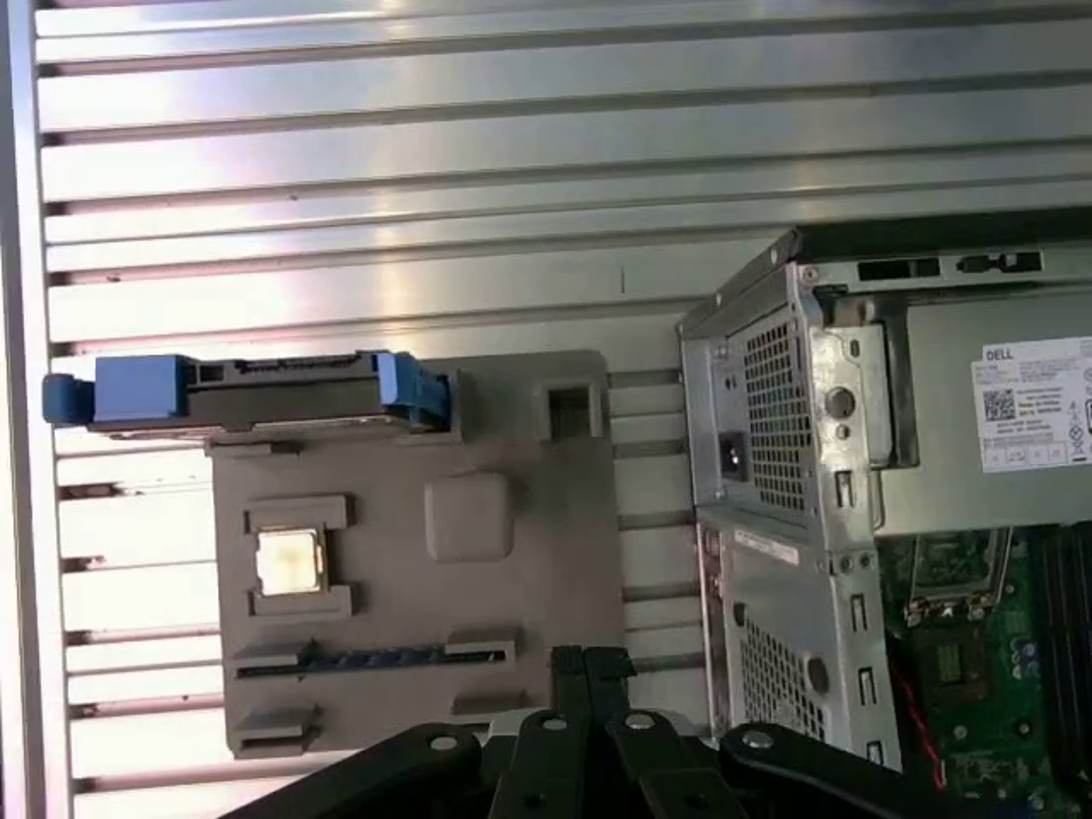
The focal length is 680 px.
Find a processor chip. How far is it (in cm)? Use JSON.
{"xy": [290, 562], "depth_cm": 35.2}
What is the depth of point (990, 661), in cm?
36.1
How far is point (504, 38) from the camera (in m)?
0.39
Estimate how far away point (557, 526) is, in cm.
37.0
